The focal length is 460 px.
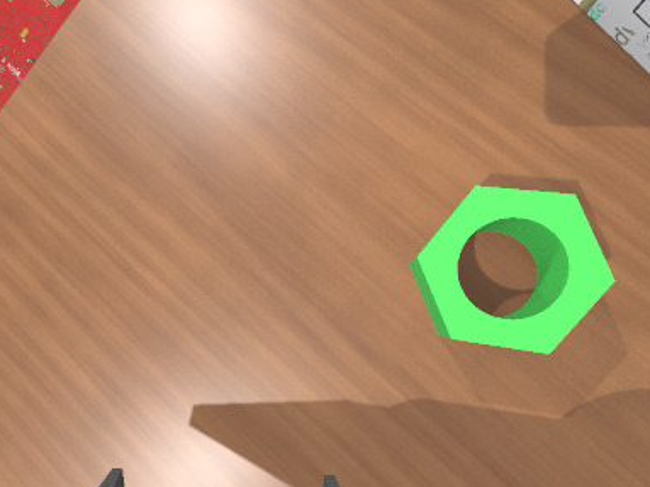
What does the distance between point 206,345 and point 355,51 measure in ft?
0.337

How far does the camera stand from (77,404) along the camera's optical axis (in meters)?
0.143

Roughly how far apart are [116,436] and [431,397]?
104mm

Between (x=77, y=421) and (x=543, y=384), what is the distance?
148 mm

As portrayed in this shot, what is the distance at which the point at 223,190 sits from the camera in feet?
0.493

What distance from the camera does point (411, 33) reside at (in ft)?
0.501

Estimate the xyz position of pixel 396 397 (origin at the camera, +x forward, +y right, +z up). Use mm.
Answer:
(136, 21, -47)

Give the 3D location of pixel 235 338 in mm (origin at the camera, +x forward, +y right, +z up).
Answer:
(142, -29, -31)

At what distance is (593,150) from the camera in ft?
0.469

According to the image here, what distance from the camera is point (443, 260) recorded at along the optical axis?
121 mm

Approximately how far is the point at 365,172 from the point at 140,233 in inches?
3.01

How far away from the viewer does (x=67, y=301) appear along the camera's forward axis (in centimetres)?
14.9

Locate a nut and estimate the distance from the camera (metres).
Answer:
[552,251], 0.127 metres

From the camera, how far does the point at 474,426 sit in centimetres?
13.3

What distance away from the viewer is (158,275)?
148mm
